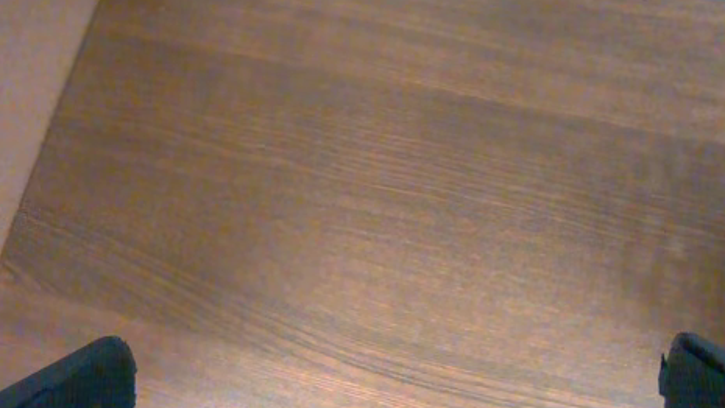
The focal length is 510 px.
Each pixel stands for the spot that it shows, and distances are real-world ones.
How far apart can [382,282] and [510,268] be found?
4.54 inches

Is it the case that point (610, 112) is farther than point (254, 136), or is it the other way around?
point (254, 136)

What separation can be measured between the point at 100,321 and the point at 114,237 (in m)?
0.08

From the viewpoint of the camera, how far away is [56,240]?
53.9 cm

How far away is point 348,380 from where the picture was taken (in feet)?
1.49

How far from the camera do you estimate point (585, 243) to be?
0.43 metres

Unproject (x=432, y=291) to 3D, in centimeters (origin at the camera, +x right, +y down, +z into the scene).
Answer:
(6.4, 7.8, 45.2)

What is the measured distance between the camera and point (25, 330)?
1.727 feet

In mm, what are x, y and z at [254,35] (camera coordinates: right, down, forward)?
(-112, -178, 540)

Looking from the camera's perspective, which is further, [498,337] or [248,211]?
[248,211]

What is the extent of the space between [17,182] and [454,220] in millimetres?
444

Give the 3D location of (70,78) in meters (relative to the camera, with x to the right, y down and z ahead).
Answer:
(-0.313, -0.136, 0.575)

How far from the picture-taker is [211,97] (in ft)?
1.76

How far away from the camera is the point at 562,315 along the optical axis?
42.5cm

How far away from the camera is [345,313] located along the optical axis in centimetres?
46.4

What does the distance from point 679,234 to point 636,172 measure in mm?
65

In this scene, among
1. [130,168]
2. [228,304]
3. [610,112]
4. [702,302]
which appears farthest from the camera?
[130,168]

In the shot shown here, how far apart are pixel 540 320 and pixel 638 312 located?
8.3cm

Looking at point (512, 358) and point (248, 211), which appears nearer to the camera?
point (512, 358)

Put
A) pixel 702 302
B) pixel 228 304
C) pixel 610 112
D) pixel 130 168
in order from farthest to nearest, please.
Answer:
1. pixel 130 168
2. pixel 228 304
3. pixel 610 112
4. pixel 702 302

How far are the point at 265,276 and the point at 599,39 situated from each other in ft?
1.28

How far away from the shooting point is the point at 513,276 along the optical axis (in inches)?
17.30

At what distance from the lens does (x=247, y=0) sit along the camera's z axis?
550mm
